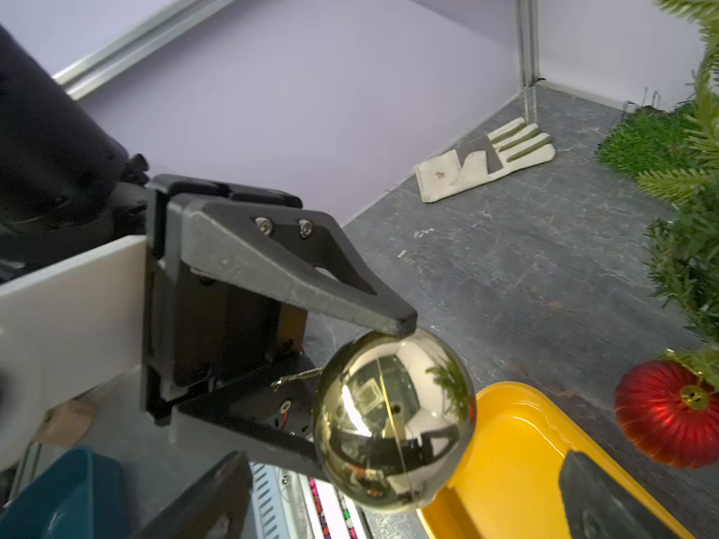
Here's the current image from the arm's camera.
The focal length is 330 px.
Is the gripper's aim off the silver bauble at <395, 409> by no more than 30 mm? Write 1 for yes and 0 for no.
1
